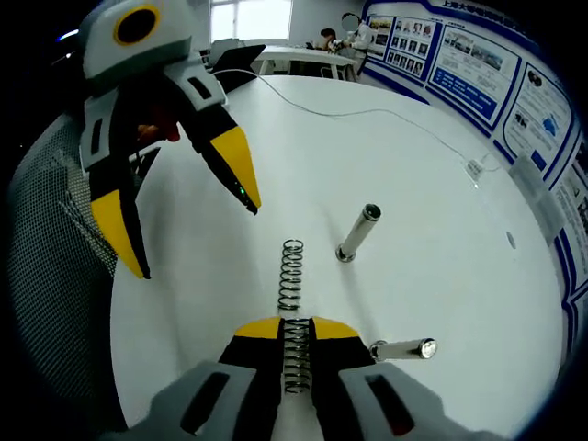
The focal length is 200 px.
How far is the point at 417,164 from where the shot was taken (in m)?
0.258

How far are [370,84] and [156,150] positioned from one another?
4227 millimetres

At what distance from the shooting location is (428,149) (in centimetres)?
30.4

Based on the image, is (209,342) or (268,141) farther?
(268,141)

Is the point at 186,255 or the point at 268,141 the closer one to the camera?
the point at 186,255

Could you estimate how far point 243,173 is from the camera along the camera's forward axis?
9.7cm

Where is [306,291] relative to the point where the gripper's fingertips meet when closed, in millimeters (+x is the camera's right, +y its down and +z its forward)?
(2, -14, 12)

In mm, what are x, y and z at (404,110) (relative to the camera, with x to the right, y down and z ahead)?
(319, -345, 437)

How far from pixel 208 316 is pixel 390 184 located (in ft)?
0.774

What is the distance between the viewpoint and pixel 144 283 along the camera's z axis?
12.2 centimetres

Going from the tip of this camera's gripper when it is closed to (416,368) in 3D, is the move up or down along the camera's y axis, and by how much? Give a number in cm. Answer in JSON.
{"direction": "down", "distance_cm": 5.4}

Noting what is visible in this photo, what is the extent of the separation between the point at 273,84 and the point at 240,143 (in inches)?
18.61

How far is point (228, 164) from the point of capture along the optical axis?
9.2 cm

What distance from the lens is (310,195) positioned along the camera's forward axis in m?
0.192

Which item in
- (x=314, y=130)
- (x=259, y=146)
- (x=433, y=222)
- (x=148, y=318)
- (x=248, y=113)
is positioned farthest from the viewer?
(x=248, y=113)

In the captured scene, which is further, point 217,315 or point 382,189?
point 382,189

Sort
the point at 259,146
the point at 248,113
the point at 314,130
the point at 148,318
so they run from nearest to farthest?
the point at 148,318, the point at 259,146, the point at 314,130, the point at 248,113

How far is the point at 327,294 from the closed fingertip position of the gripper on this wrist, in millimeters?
25

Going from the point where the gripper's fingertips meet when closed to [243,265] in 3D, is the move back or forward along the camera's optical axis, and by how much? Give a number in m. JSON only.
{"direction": "forward", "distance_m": 0.019}

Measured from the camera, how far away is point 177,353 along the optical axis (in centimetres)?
9.8

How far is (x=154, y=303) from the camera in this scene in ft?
0.377

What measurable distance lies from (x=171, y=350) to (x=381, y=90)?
869mm

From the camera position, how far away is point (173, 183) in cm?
18.6

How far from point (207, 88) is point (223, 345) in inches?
6.68

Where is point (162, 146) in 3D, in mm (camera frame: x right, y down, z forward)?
(-211, -124, 229)

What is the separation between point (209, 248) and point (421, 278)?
19.1cm

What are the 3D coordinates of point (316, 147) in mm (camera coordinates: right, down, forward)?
(25, -105, 243)
